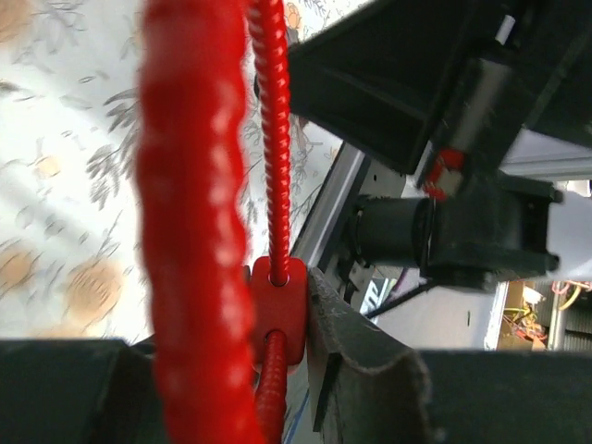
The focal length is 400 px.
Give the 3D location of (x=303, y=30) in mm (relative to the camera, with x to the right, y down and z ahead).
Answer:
(6, -155, 324)

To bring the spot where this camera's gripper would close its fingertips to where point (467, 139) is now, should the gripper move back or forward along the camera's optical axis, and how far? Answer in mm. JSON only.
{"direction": "back", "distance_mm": 18}

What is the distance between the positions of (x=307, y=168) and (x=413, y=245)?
107mm

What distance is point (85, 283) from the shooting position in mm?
195

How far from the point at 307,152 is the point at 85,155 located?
7.00 inches

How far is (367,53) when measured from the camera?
5.74 inches

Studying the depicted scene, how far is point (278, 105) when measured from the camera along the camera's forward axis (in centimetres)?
8.1

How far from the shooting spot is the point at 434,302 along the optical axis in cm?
53.2

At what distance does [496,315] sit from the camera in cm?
75.8

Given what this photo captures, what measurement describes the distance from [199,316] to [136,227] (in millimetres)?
191

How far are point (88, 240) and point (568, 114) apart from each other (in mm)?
206

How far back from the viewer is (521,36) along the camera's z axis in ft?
0.374

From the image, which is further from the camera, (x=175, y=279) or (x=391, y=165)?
(x=391, y=165)

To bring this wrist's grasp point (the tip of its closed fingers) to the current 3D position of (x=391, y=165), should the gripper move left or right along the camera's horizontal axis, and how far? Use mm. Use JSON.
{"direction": "right", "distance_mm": 45}

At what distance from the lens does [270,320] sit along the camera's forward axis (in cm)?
10.9

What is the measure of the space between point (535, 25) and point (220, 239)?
4.37 inches

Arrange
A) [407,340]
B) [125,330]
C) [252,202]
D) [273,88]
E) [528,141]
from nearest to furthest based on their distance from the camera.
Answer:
[273,88]
[125,330]
[252,202]
[407,340]
[528,141]

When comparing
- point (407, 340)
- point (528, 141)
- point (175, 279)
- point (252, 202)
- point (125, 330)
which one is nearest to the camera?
point (175, 279)

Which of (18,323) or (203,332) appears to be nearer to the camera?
(203,332)

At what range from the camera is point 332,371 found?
0.230ft

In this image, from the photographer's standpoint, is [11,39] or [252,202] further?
[252,202]

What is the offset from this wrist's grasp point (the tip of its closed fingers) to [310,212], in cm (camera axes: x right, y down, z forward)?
(1.9, -2.8, 18.5)

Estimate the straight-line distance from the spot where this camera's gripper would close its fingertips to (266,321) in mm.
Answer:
40

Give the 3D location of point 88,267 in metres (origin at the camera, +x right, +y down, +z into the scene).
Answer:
(-0.105, 0.023, 0.196)

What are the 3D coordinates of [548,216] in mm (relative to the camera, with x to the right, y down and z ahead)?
(167, -3, 268)

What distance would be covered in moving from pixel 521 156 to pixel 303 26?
0.419m

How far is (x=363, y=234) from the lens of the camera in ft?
1.157
